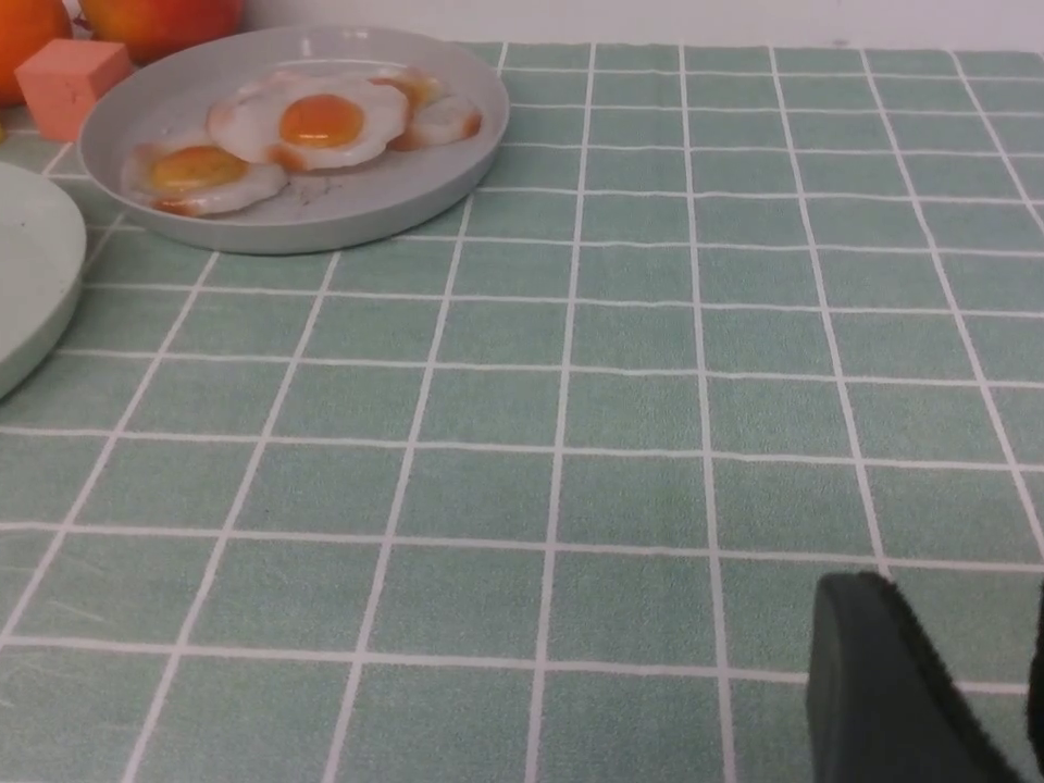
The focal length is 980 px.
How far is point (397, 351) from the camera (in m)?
0.354
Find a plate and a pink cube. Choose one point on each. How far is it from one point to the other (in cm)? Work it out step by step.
Plate: at (338, 210), depth ≈ 41.7 cm
Pink cube: at (67, 74), depth ≈ 44.5 cm
Offset across the image ≈ 14.4 cm
Depth offset = 44.5 - 41.7 = 2.8 cm
Distance = √(offset across the image² + depth offset²) = √(14.4² + 2.8²) = 14.7 cm
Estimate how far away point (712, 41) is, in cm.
54.5
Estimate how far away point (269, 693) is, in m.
0.255
